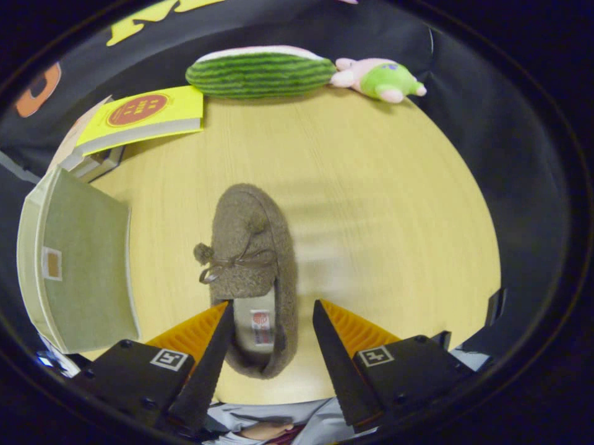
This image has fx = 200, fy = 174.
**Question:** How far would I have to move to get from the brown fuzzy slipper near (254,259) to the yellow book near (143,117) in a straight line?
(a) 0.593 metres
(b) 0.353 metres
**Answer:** b

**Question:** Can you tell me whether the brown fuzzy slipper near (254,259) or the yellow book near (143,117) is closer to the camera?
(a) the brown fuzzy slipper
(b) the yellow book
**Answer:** a

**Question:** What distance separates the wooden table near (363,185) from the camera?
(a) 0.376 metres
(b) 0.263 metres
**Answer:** b

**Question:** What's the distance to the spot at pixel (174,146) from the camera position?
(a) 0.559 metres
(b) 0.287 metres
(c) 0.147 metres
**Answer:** b

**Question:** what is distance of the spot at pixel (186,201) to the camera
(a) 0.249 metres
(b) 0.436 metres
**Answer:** a

